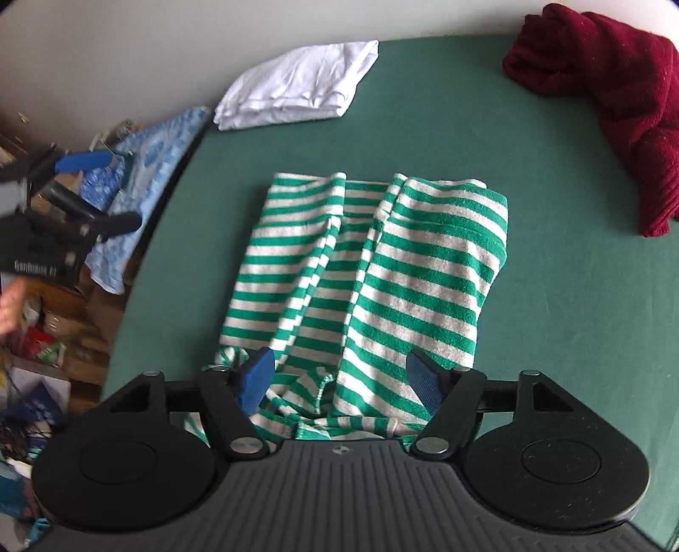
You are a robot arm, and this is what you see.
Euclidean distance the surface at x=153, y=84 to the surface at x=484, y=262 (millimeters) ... 888
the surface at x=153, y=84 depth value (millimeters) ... 608
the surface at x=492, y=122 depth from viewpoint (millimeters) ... 281
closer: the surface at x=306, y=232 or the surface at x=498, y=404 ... surface at x=498, y=404
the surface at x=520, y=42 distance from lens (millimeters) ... 277
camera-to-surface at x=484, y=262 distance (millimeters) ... 222
